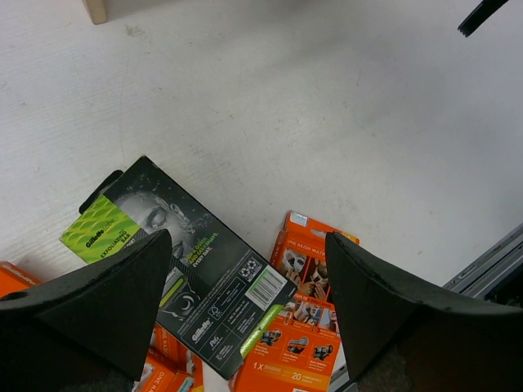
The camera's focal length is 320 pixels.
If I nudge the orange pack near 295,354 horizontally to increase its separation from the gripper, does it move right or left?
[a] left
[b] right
[b] right
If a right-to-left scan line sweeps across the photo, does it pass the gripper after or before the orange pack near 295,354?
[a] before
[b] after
[b] after
